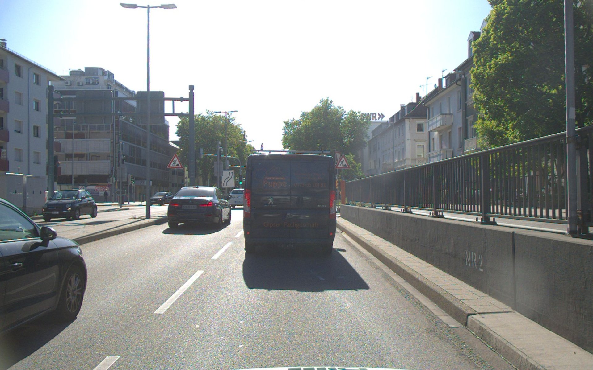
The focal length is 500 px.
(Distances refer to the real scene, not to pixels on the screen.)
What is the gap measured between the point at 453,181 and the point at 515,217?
8.27ft

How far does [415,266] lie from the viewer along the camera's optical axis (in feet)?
28.1

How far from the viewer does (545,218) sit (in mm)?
5555

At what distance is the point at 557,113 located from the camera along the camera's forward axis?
67.6 ft

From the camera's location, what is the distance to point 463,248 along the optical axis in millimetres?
7248

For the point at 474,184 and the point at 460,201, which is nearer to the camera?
the point at 474,184

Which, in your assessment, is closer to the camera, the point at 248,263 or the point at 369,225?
the point at 248,263

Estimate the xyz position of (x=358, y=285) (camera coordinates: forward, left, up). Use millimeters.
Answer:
(7710, -889, -1533)

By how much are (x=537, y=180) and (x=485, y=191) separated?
1.45 meters

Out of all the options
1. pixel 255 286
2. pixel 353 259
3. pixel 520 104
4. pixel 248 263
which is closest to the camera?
pixel 255 286

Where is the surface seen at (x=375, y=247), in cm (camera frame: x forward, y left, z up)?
(1153, -171, -145)

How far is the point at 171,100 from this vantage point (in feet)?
101

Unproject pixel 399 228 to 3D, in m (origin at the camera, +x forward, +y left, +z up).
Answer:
(11.33, -2.23, -1.01)

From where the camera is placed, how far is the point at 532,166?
5852mm

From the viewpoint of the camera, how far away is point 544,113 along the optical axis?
21765 mm

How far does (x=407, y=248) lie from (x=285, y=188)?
2.87 m

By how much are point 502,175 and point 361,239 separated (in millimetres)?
7041

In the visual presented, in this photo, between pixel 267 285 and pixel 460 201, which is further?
pixel 460 201

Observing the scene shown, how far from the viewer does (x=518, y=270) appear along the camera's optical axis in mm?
5477

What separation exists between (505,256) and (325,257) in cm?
541

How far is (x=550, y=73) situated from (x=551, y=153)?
20.2 meters

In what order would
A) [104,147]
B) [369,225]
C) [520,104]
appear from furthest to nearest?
[104,147], [520,104], [369,225]

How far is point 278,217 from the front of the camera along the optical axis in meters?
10.5
